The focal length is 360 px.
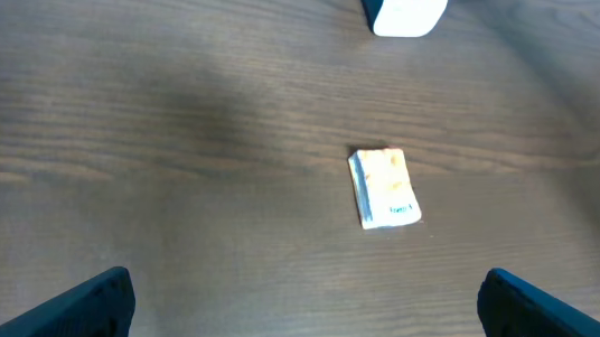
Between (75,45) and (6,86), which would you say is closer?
(6,86)

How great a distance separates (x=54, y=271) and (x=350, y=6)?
0.42 metres

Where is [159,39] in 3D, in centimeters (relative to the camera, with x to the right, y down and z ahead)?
(-14.2, -13.1, 36.7)

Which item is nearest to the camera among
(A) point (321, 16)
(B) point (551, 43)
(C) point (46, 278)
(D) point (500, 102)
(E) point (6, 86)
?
(C) point (46, 278)

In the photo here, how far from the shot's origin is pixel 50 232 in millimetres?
281

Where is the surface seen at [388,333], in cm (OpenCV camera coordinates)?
(8.0, 14.7, 32.5)

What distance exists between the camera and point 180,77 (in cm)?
35.8

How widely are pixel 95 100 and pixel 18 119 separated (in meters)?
0.06

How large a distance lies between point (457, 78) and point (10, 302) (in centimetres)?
50.3

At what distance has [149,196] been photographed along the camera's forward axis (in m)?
0.31

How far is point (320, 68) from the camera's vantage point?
409mm

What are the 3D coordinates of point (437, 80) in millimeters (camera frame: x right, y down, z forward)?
(174, -112, 453)

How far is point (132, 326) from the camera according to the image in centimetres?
27.5

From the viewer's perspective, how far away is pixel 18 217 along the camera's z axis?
0.28 meters

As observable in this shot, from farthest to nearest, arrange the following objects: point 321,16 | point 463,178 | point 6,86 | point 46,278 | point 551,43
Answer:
point 551,43, point 321,16, point 463,178, point 6,86, point 46,278

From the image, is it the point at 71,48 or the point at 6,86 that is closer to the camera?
the point at 6,86

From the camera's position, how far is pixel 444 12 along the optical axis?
1.656ft

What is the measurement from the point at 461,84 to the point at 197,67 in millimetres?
327

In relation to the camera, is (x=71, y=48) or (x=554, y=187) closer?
(x=71, y=48)

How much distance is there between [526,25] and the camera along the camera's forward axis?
54.9cm

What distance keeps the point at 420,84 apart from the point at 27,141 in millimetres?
407

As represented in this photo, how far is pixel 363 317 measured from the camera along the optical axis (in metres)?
0.32

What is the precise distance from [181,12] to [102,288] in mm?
368
